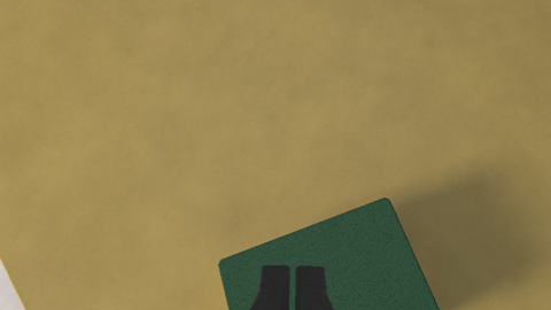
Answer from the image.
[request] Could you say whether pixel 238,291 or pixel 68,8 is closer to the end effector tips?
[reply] Nearer: pixel 238,291
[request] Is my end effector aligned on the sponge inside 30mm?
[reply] No.
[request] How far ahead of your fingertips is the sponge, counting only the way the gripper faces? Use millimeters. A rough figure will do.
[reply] 99mm ahead.
